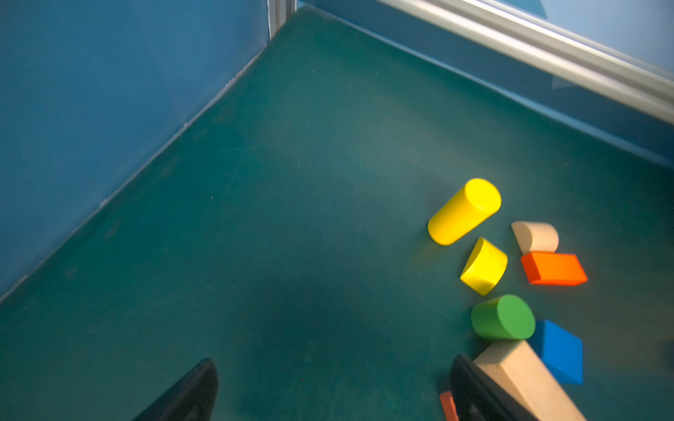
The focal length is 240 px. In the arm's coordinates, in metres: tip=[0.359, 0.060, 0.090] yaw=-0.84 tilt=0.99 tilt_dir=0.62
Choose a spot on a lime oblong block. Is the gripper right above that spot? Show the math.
Lime oblong block: at (502, 318)
Going straight down, the gripper lands at: (312, 366)
Error right in the picture ≈ 0.133 m
Error up in the picture ≈ 0.029 m
Picture right, in the arm's axes = (cos(yaw), sin(yaw)) = (cos(-0.84), sin(-0.84)) = (0.667, -0.745)
Picture up, in the arm's axes = (-sin(yaw), cos(yaw)) = (0.745, 0.667)
Move = error right × picture right + error up × picture up = 0.133 × (0.667, -0.745) + 0.029 × (0.745, 0.667) = (0.110, -0.080) m
New position = tip + move = (0.359, 0.060) + (0.110, -0.080) = (0.469, -0.020) m
Length of the move = √(0.110² + (-0.080)²) = 0.136 m
Lined up (within 0.02 m)? 0.136 ≥ 0.02, so no
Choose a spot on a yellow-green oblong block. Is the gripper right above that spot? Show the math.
Yellow-green oblong block: at (474, 204)
Going straight down, the gripper lands at: (312, 366)
Error right in the picture ≈ 0.111 m
Error up in the picture ≈ 0.100 m
Picture right, in the arm's axes = (cos(yaw), sin(yaw)) = (cos(-0.84), sin(-0.84)) = (0.667, -0.745)
Picture up, in the arm's axes = (-sin(yaw), cos(yaw)) = (0.745, 0.667)
Move = error right × picture right + error up × picture up = 0.111 × (0.667, -0.745) + 0.100 × (0.745, 0.667) = (0.149, -0.016) m
New position = tip + move = (0.359, 0.060) + (0.149, -0.016) = (0.508, 0.044) m
Length of the move = √(0.149² + (-0.016)²) = 0.150 m
Lined up (within 0.02 m)? 0.150 ≥ 0.02, so no
